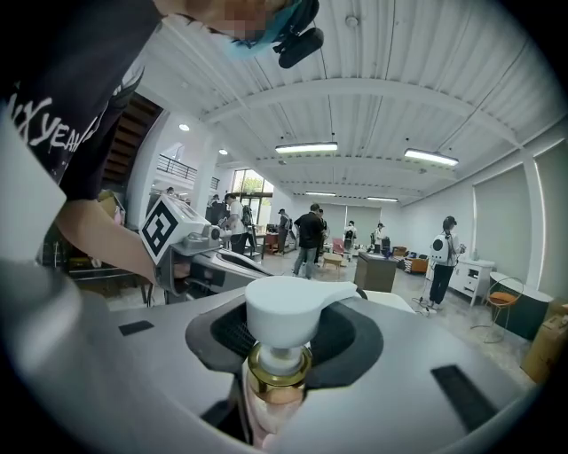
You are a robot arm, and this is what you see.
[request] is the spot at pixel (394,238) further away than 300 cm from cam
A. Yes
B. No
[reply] A
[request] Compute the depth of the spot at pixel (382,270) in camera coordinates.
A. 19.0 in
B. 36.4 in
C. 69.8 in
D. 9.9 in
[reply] C
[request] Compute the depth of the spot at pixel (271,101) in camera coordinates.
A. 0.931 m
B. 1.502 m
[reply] B
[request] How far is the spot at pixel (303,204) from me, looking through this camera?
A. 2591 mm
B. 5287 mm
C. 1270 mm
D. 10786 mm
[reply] B
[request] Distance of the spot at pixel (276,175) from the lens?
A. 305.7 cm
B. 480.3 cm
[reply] B
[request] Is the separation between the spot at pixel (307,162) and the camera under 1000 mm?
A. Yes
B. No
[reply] B
